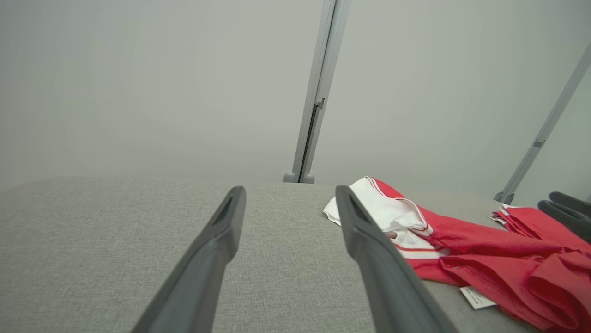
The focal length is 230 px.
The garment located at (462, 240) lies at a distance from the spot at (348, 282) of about 0.17 m.
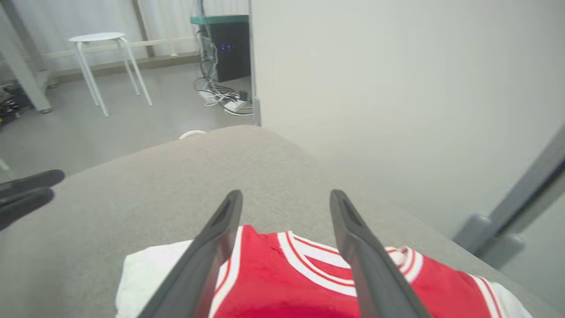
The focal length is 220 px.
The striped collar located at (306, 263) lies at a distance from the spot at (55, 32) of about 3.29 m.
